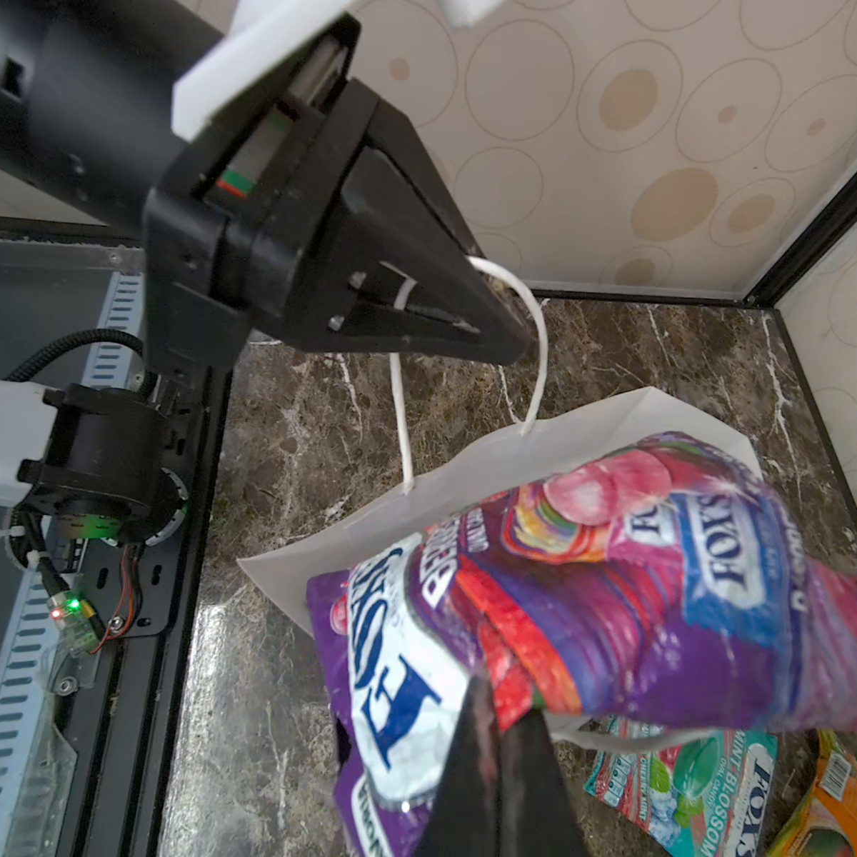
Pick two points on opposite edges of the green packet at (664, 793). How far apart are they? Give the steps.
Real size ~ 15.6 cm
Endpoints: (588, 793), (768, 793)
Size in the image = 768 - 588 = 180 px
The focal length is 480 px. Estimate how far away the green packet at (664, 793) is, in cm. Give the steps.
Depth = focal length * real size / size in the image = 480 * 15.6 / 180 = 41.6 cm
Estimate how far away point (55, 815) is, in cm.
33.7
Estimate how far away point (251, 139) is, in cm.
11.2
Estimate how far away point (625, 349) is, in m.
0.618
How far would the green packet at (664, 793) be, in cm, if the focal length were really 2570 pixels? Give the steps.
Depth = focal length * real size / size in the image = 2570 * 15.6 / 180 = 222.7 cm
